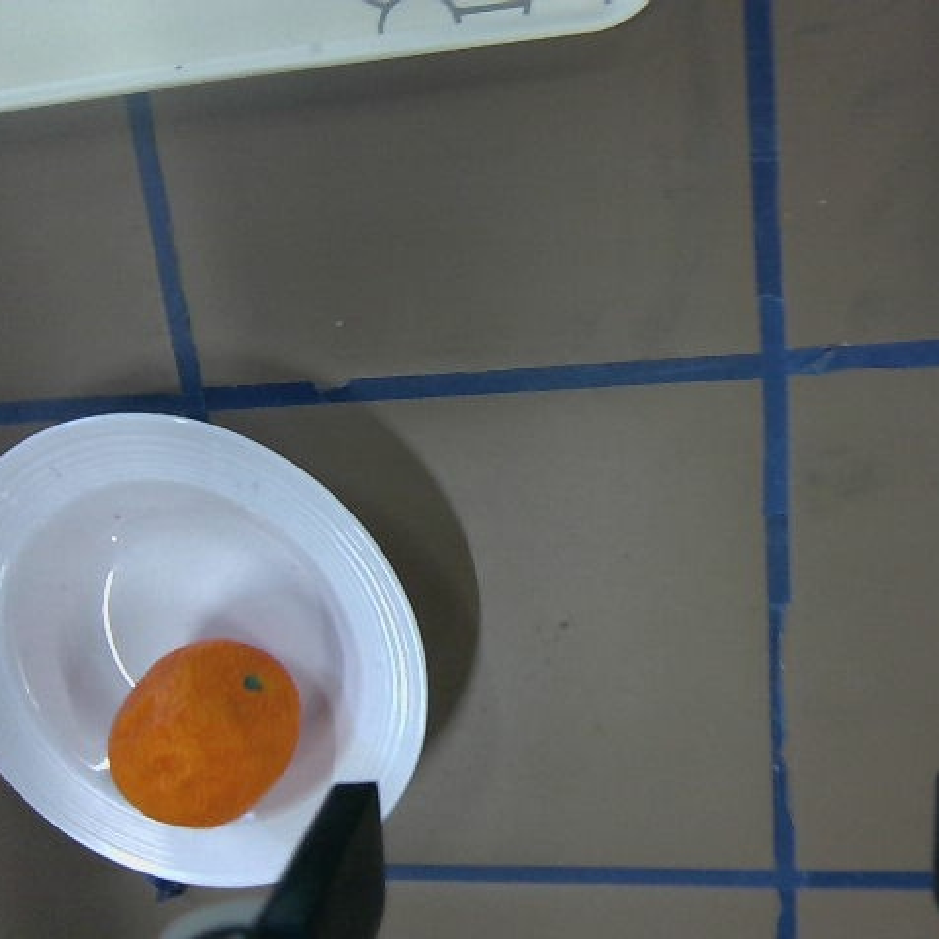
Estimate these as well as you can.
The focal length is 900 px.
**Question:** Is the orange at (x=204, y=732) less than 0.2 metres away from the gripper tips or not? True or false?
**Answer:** False.

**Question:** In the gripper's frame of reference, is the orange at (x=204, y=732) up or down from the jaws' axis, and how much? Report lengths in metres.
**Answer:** Down: 0.07 metres.

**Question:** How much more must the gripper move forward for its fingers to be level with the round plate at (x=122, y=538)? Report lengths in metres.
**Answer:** 0.24 metres.

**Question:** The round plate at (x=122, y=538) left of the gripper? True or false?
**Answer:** True.

